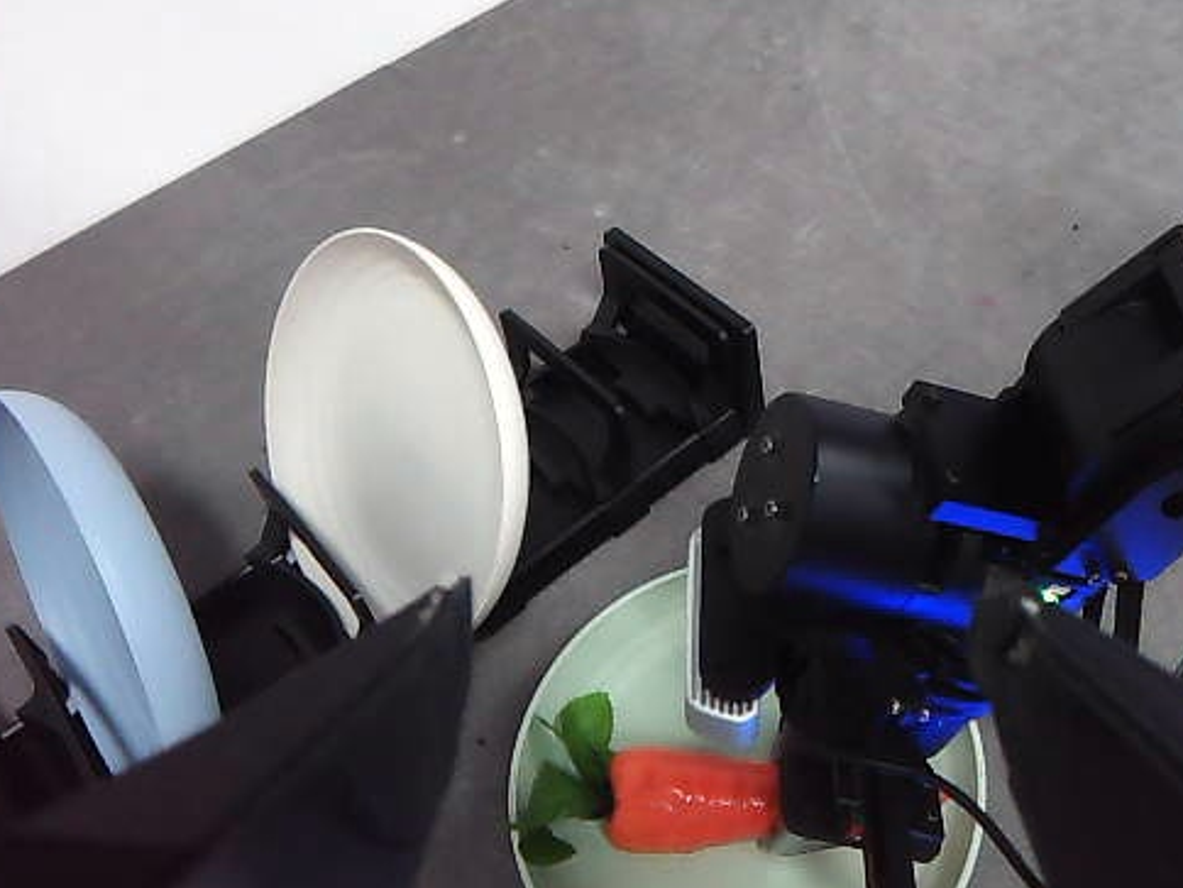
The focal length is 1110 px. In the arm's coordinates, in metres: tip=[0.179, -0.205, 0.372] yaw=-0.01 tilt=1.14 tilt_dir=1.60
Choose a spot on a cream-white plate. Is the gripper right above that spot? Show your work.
Cream-white plate: pixel (397, 409)
Spot straight below the gripper: below the image
Gap right in the image ≈ -0.184 m
Gap up in the image ≈ 0.296 m
Image right, in the arm's axes = (cos(yaw), sin(yaw)) = (cos(-0.01), sin(-0.01)) = (1.000, -0.010)
Image up, in the arm's axes = (-sin(yaw), cos(yaw)) = (0.010, 1.000)
Move = gap right × image right + gap up × image up = -0.184 × (1.000, -0.010) + 0.296 × (0.010, 1.000) = (-0.181, 0.298) m
New position = tip + move = (0.179, -0.205) + (-0.181, 0.298) = (-0.002, 0.093) m
Length of the move = √((-0.181)² + 0.298²) = 0.349 m
Lined up (within 0.02 m)? 0.349 ≥ 0.02, so no
